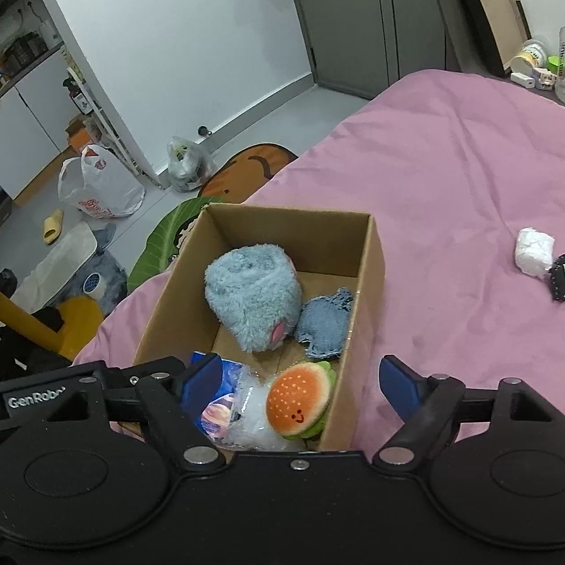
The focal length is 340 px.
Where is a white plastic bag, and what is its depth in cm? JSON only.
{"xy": [98, 185], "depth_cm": 102.8}
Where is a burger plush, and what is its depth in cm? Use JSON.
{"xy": [299, 396], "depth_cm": 21.5}
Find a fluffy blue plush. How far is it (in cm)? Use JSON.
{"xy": [251, 283], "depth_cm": 25.6}
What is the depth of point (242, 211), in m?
0.283
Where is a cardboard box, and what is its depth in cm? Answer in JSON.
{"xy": [333, 249], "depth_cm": 29.0}
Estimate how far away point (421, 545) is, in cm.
3.4
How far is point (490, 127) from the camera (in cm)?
38.6
